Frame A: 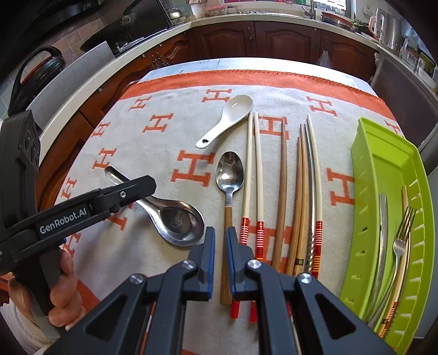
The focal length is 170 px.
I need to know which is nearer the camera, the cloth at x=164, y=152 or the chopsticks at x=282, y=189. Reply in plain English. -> The closer one is the chopsticks.
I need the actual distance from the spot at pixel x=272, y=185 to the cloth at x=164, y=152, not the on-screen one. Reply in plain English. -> I get 14 centimetres.
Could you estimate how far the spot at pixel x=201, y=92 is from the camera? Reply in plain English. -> Around 26 centimetres.
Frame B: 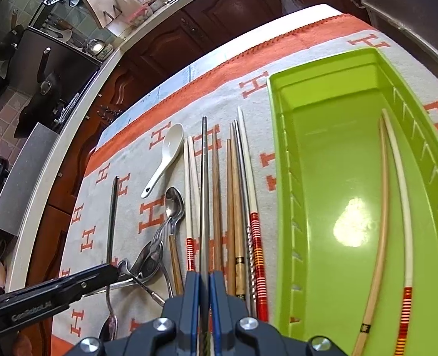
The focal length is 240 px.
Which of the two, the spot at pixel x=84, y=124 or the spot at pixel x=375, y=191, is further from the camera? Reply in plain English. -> The farther one is the spot at pixel x=84, y=124.
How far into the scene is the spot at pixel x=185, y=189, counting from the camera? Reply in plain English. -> The camera is 26 centimetres from the spot at pixel x=185, y=189.
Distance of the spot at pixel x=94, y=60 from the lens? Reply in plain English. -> 89 centimetres or so.
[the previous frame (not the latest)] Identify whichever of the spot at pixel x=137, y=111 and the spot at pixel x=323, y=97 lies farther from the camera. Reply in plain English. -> The spot at pixel x=137, y=111 is deeper.
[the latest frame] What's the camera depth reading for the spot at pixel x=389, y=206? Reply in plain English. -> The spot at pixel x=389, y=206 sits about 14 centimetres away.
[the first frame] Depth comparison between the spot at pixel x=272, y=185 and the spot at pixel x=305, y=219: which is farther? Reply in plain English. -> The spot at pixel x=272, y=185 is farther.
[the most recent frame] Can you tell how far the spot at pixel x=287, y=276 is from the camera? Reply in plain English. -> That's 12 centimetres.
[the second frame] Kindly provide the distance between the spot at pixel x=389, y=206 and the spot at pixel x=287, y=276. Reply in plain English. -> Best guess: 9 centimetres.
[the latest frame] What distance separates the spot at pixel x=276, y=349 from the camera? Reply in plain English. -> 6 centimetres from the camera.
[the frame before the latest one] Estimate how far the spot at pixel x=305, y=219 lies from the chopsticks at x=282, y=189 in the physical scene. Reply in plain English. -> The distance is about 4 centimetres.
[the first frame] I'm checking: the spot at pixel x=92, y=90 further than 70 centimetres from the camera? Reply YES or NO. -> NO
